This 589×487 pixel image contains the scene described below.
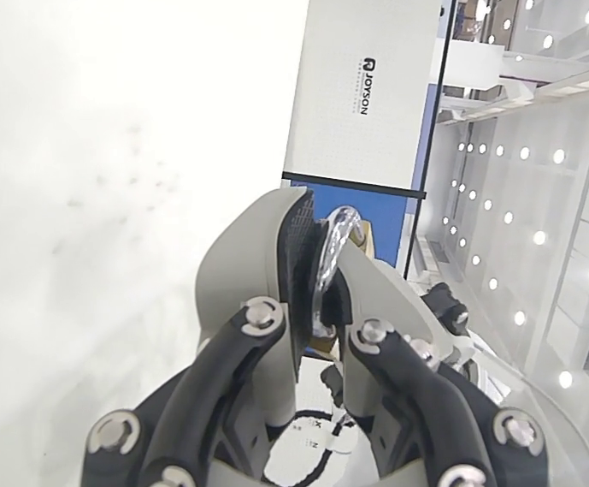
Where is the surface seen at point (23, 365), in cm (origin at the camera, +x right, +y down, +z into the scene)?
(-13.0, 5.8, 20.1)

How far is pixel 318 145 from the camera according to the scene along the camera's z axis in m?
3.21

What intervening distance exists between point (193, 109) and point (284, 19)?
0.26 metres

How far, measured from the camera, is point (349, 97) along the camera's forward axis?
3042mm

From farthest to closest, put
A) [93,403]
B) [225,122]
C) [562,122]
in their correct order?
[562,122] > [225,122] > [93,403]

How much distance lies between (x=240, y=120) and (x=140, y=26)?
0.20 m

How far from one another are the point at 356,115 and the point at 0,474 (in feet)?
10.27

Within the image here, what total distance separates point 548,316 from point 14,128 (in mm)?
9173

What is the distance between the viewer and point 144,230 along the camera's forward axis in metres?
0.28

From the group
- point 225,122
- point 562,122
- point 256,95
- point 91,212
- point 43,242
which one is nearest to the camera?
point 43,242

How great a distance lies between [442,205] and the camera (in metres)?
9.96

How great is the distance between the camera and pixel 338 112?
309.5 cm

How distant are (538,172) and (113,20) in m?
9.84

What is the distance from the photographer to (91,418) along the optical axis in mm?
274

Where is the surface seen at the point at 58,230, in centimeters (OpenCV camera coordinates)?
(-11.4, -0.6, 20.3)

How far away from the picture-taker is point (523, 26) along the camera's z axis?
8.83m

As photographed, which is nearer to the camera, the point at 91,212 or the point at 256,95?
the point at 91,212

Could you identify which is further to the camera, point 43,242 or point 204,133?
point 204,133

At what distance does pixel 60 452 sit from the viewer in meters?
0.25

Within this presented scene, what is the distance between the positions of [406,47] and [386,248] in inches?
60.62

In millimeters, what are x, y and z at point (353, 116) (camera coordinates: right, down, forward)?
(451, -967, 3077)

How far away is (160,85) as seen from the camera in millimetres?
259
